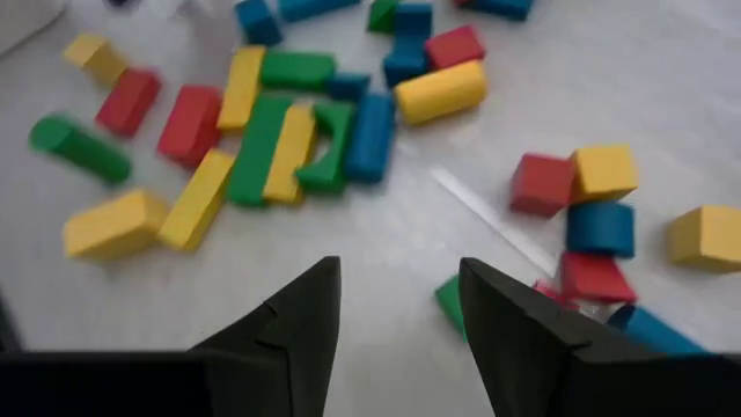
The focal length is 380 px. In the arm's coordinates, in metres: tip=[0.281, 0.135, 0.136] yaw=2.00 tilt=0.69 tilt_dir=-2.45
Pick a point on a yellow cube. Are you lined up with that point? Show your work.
Yellow cube: at (703, 232)
Going straight down, the gripper lands at: (432, 302)
Error right in the picture ≈ 0.152 m
Error up in the picture ≈ 0.035 m
Picture right, in the arm's axes = (cos(yaw), sin(yaw)) = (cos(2.00), sin(2.00)) = (-0.416, 0.909)
Picture up, in the arm's axes = (-sin(yaw), cos(yaw)) = (-0.909, -0.416)
Move = error right · picture right + error up · picture up = 0.152 · (-0.416, 0.909) + 0.035 · (-0.909, -0.416) = (-0.095, 0.124) m
Target = tip + move = (0.281, 0.135) + (-0.095, 0.124) = (0.186, 0.259) m
Length of the move = √((-0.095)² + 0.124²) = 0.156 m
Lined up (within 0.02 m)? 0.156 ≥ 0.02, so no
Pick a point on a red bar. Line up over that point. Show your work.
Red bar: at (191, 134)
Going straight down, the gripper lands at: (432, 302)
Error right in the picture ≈ -0.172 m
Error up in the picture ≈ 0.120 m
Picture right, in the arm's axes = (cos(yaw), sin(yaw)) = (cos(2.00), sin(2.00)) = (-0.416, 0.909)
Picture up, in the arm's axes = (-sin(yaw), cos(yaw)) = (-0.909, -0.416)
Move = error right · picture right + error up · picture up = -0.172 · (-0.416, 0.909) + 0.120 · (-0.909, -0.416) = (-0.038, -0.206) m
Target = tip + move = (0.281, 0.135) + (-0.038, -0.206) = (0.243, -0.071) m
Length of the move = √((-0.038)² + (-0.206)²) = 0.209 m
Already lined up (within 0.02 m)? 0.209 ≥ 0.02, so no
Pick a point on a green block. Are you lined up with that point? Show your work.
Green block: at (60, 138)
Going straight down, the gripper lands at: (432, 302)
Error right in the picture ≈ -0.240 m
Error up in the picture ≈ 0.104 m
Picture right, in the arm's axes = (cos(yaw), sin(yaw)) = (cos(2.00), sin(2.00)) = (-0.416, 0.909)
Picture up, in the arm's axes = (-sin(yaw), cos(yaw)) = (-0.909, -0.416)
Move = error right · picture right + error up · picture up = -0.240 · (-0.416, 0.909) + 0.104 · (-0.909, -0.416) = (0.005, -0.261) m
Target = tip + move = (0.281, 0.135) + (0.005, -0.261) = (0.286, -0.126) m
Length of the move = √(0.005² + (-0.261)²) = 0.261 m
Lined up (within 0.02 m)? 0.261 ≥ 0.02, so no
